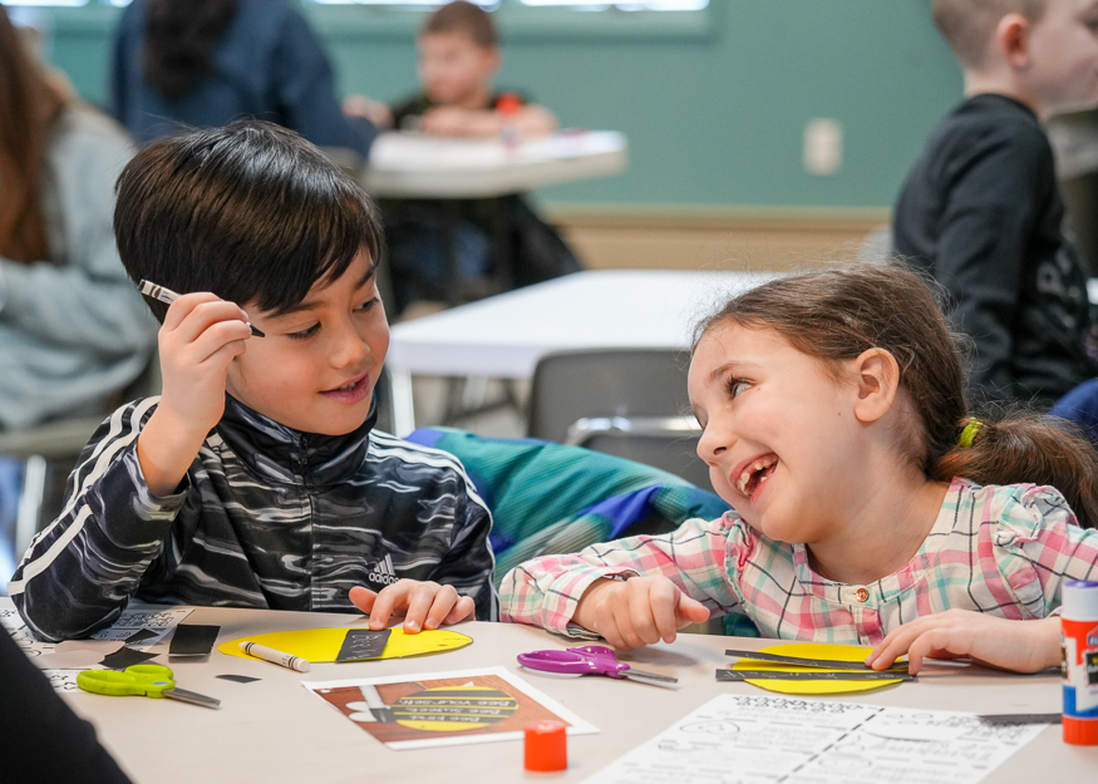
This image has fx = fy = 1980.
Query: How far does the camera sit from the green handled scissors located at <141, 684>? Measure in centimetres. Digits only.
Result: 127.2
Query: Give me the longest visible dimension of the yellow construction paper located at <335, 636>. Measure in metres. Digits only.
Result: 0.176
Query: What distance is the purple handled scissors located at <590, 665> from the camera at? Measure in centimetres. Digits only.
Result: 130.5
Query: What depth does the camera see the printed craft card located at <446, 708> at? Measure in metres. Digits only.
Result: 1.239
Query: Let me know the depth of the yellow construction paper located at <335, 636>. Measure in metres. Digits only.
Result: 1.393
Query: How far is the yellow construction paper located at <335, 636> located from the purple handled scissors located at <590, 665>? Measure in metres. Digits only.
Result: 0.198
